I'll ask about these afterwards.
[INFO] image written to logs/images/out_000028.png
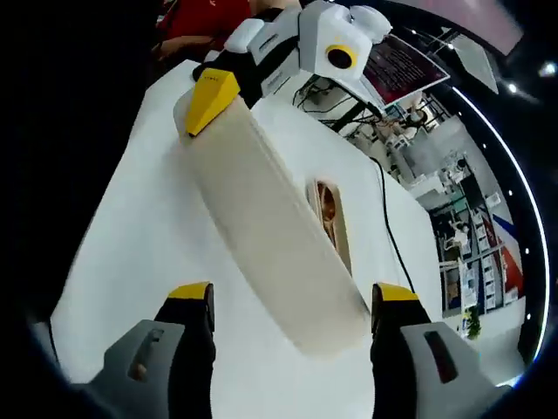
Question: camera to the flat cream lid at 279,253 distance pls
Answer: Around 9.3 cm.

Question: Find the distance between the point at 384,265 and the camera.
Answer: Looks like 33.2 cm.

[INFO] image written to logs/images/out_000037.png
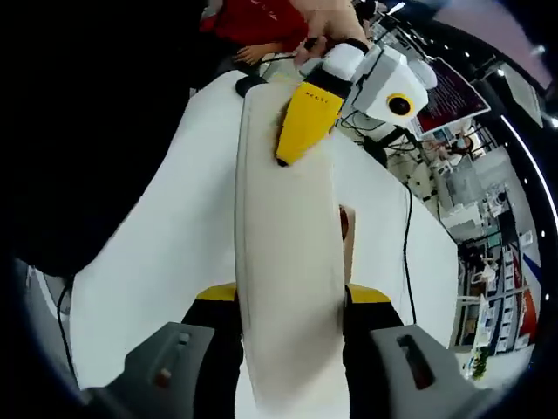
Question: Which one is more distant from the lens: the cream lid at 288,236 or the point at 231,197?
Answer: The point at 231,197 is more distant.

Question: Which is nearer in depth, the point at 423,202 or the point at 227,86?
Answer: The point at 227,86, by the look of it.

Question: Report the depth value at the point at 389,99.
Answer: 12.9 cm, roughly.

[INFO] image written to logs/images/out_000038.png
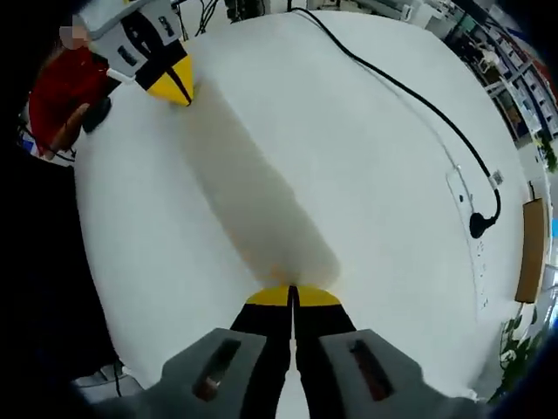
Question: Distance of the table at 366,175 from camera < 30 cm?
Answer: yep

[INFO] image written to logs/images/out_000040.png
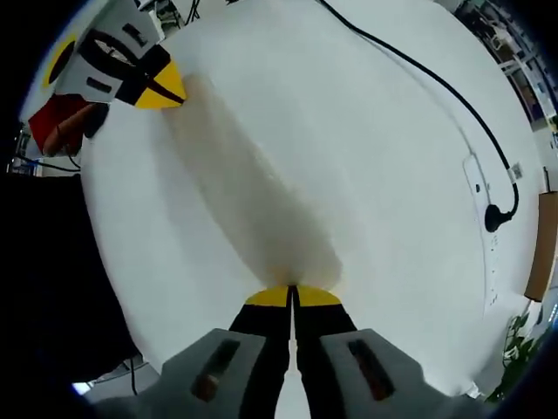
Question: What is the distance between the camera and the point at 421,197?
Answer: Close to 14.3 cm.

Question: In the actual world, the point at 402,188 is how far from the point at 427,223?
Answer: approx 4.6 cm

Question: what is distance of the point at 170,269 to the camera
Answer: That's 15.6 cm.

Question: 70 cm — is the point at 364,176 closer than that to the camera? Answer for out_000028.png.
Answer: yep

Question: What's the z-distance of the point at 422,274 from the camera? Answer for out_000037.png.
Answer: It's about 38.8 cm away.

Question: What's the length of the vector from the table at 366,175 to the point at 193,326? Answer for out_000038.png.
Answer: Estimated: 22.9 cm.

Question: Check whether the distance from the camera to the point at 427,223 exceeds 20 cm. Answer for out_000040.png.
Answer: nope

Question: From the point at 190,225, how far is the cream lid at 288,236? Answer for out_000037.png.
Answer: roughly 15.9 cm

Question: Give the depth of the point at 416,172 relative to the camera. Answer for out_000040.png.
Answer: Somewhere near 14.4 cm.

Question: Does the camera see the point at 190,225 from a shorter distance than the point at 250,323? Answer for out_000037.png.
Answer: nope

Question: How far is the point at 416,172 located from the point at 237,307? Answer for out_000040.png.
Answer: 21.3 cm or so.

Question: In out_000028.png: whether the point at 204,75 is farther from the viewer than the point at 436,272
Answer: nope

